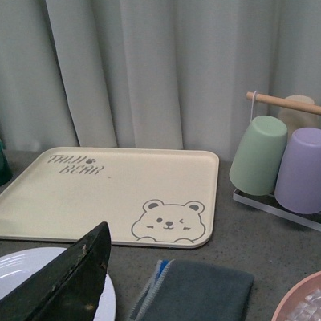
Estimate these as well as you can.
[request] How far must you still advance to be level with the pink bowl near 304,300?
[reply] 11.9 cm
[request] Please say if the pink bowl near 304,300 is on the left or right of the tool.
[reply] Right
